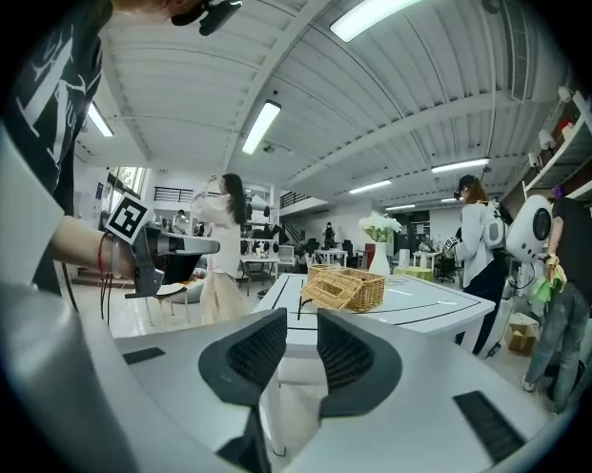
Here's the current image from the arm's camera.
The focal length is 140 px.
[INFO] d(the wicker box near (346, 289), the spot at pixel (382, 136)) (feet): 9
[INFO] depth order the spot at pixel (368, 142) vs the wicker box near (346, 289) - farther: spot at pixel (368, 142)
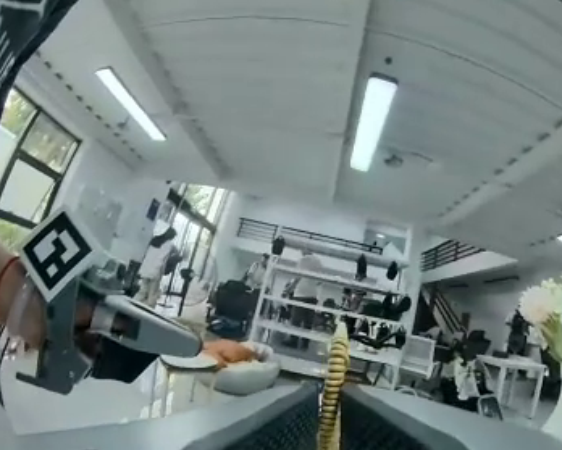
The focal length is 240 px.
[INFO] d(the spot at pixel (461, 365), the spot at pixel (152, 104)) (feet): 16
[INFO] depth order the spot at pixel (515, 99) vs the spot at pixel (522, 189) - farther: spot at pixel (522, 189)
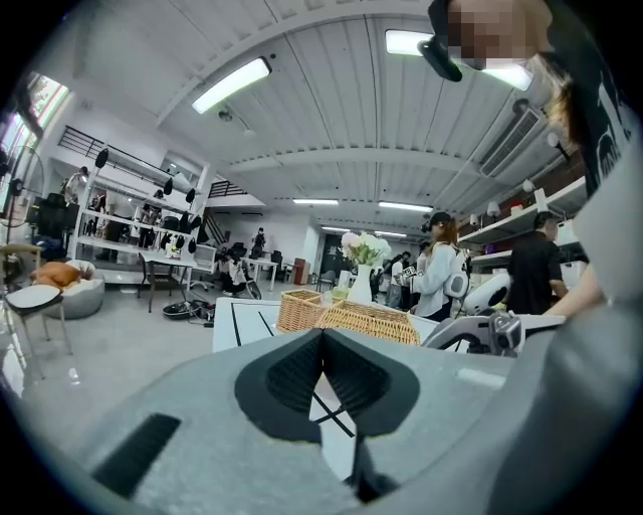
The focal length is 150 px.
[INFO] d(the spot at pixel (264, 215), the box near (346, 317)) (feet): 19
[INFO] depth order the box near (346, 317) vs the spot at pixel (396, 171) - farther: spot at pixel (396, 171)
